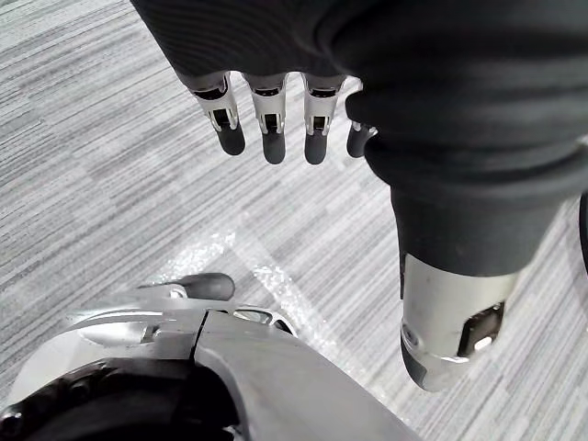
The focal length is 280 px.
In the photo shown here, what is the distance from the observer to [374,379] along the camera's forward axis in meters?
0.589

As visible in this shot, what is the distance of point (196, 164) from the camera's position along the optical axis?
0.522m

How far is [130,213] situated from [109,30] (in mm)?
344

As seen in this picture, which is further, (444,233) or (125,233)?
(125,233)

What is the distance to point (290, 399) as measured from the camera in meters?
0.105

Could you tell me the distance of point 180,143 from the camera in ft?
1.700

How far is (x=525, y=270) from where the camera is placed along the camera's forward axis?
77.1 cm

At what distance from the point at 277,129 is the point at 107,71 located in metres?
0.527

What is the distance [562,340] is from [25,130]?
1347mm

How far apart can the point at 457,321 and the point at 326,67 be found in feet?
0.253

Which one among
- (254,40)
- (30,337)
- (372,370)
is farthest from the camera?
(372,370)

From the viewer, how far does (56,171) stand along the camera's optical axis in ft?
1.496

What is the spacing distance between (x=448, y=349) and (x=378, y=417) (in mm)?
63

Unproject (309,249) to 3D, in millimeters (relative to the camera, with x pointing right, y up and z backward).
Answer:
(13, -43, -575)

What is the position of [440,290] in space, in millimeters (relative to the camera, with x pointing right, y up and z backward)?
(33, -15, -66)

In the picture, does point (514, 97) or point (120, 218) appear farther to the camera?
point (120, 218)

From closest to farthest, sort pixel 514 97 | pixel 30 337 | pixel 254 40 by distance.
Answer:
1. pixel 514 97
2. pixel 254 40
3. pixel 30 337

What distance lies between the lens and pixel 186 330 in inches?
5.48

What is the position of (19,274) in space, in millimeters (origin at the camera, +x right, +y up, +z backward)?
(-441, -71, -425)

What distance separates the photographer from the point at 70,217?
45.5cm

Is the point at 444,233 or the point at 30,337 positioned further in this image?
the point at 30,337

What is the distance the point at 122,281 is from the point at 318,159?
0.439 m

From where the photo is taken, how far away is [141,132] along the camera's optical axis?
1.641ft
